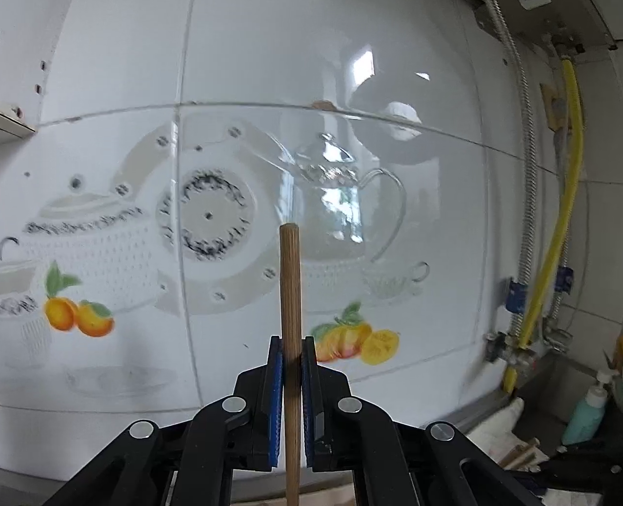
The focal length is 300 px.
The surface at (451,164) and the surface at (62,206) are 35.9 cm apart.
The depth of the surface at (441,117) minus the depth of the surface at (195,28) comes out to 9.5 cm.
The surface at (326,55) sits 22.4 cm from the camera.
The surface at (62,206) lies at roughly 16.6 cm from the camera.
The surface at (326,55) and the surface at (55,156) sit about 23.8 cm from each other.
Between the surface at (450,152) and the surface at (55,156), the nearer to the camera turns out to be the surface at (55,156).
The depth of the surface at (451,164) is 28.7 cm.
